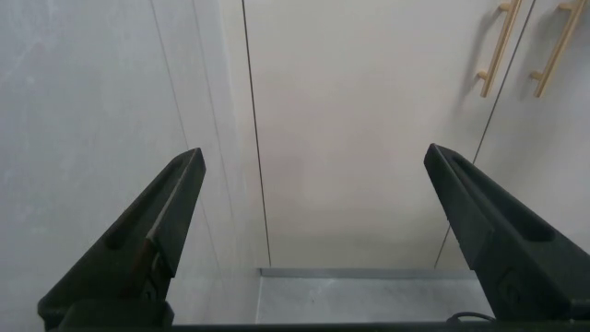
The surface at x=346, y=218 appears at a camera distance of 0.758 metres.
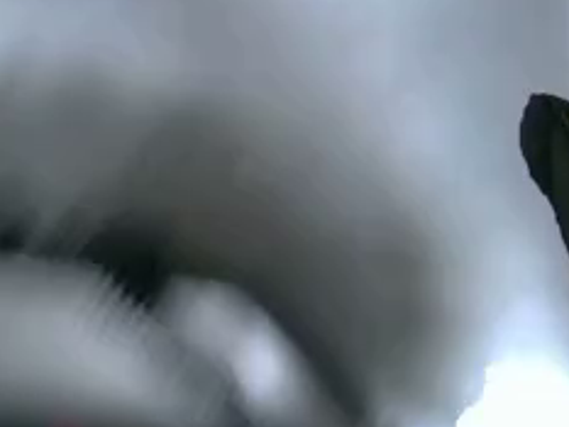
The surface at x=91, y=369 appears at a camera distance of 0.535 metres.
